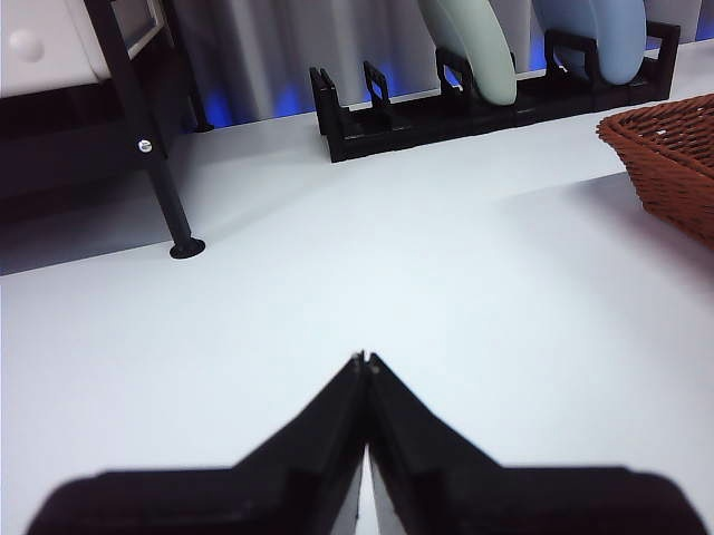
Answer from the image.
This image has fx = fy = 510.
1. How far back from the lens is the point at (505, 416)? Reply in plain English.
Roughly 24.6 cm from the viewpoint.
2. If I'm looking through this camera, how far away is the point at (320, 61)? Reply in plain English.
Around 74.5 cm.
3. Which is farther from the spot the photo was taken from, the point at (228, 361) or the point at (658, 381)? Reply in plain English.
That's the point at (228, 361).
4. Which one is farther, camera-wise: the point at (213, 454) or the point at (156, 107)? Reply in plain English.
My answer is the point at (156, 107).
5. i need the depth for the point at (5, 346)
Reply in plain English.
That's 34.5 cm.
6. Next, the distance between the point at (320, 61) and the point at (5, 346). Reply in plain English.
I'd say 56.5 cm.
